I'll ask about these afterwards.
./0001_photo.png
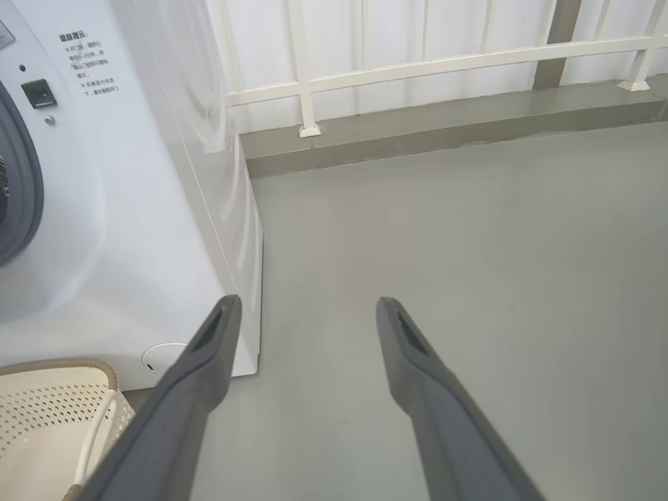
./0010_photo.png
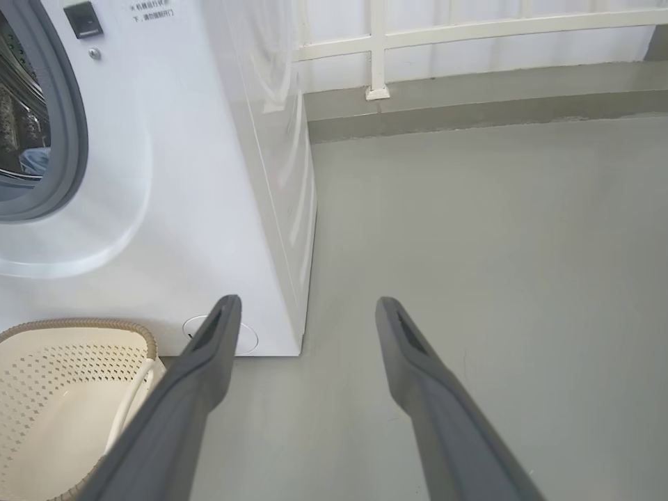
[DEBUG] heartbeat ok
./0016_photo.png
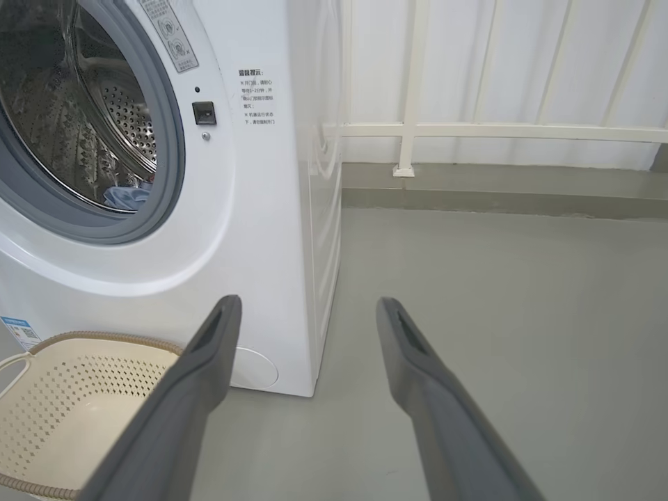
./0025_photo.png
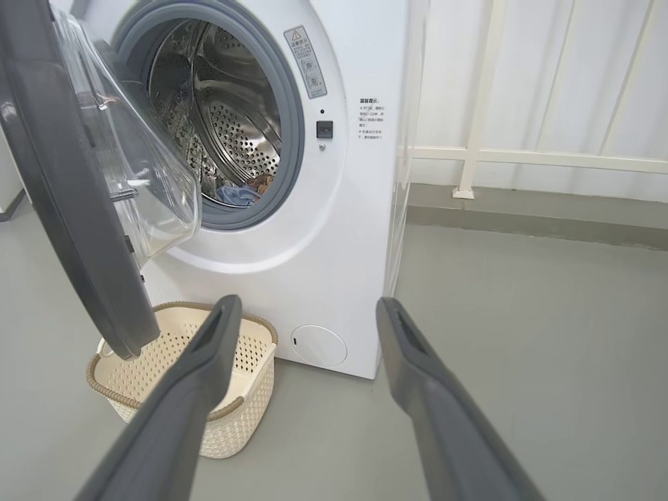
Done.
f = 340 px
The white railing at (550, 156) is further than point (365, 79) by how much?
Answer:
about 0.714 meters
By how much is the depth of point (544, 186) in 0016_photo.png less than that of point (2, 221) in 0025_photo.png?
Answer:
0.252 meters
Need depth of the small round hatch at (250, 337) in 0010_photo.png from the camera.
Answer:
about 0.447 meters
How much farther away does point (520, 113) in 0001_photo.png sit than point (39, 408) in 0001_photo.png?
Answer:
about 0.619 meters
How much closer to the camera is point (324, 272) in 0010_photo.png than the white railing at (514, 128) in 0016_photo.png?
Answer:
0.411 meters
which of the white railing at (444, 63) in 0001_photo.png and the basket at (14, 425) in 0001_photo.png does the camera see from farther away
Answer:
the white railing
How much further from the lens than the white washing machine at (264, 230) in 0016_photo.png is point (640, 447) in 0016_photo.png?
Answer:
about 0.116 meters
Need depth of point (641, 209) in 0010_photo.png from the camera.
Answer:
about 0.675 meters
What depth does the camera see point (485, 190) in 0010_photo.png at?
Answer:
about 0.772 meters
